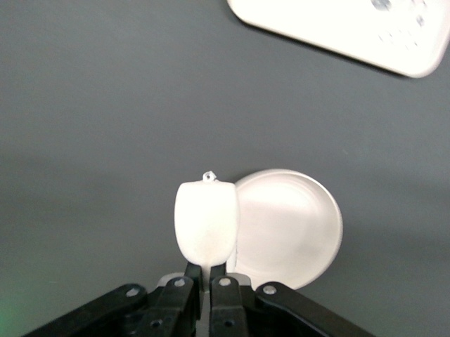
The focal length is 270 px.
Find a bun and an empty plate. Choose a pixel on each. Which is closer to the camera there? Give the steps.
Bun: pixel (206, 221), depth ≈ 13.8 cm
Empty plate: pixel (295, 225), depth ≈ 42.2 cm
Comparison: 13.8 < 42.2
Closer to the camera: bun
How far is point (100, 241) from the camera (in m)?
0.414
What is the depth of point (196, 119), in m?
0.382
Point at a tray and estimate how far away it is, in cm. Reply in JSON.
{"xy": [337, 29], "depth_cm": 36.1}
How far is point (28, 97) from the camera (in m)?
0.362
